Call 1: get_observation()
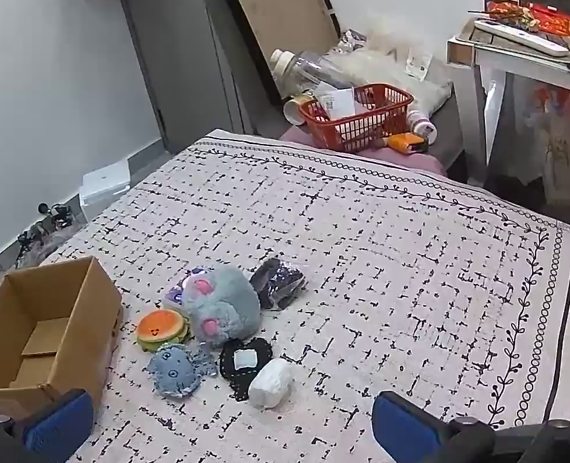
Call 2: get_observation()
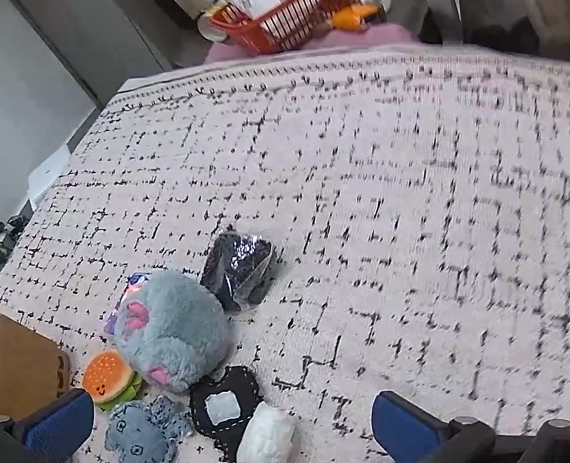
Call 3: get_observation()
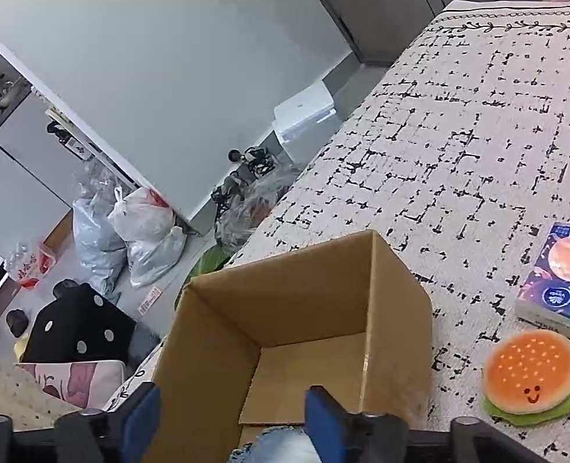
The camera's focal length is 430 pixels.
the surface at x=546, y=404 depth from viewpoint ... 17.7 cm
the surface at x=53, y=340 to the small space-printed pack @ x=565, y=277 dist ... 121.6 cm
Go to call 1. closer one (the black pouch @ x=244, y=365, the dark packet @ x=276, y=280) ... the black pouch
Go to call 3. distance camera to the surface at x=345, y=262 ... 25.4 cm
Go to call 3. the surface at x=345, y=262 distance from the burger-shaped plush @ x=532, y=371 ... 12.4 cm
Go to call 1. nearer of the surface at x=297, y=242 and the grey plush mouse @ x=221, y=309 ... the grey plush mouse @ x=221, y=309
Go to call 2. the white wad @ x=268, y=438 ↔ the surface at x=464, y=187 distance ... 24.5 cm
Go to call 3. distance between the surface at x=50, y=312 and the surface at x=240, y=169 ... 73.8 cm
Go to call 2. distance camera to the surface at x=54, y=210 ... 54.6 cm
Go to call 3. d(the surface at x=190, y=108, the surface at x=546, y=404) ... 128.4 cm
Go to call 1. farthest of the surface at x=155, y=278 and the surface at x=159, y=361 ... the surface at x=155, y=278
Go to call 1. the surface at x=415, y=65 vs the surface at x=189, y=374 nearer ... the surface at x=189, y=374
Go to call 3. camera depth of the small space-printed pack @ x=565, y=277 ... 21.9 cm
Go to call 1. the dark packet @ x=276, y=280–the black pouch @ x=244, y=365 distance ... 11.7 cm
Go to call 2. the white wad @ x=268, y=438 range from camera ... 23.2 cm
